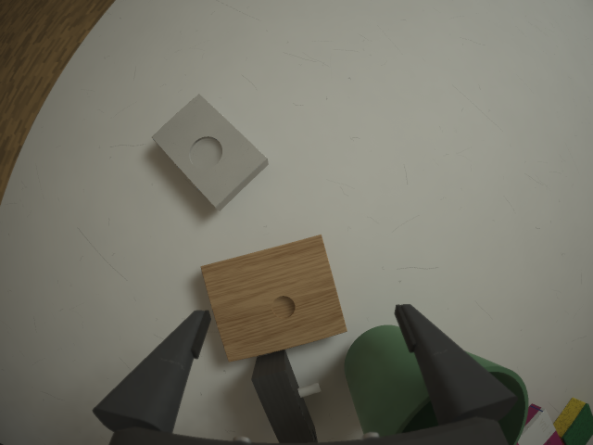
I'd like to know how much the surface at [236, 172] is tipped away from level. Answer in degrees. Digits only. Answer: 0
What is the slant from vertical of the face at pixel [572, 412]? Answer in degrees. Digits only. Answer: 1
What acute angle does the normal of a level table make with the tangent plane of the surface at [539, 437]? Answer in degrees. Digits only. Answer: 81
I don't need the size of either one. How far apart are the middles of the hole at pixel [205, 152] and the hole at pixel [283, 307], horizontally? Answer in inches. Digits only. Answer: 5.2
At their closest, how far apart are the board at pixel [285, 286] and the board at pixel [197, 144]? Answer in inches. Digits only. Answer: 1.5
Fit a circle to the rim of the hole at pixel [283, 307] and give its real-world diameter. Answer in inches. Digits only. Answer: 0.7
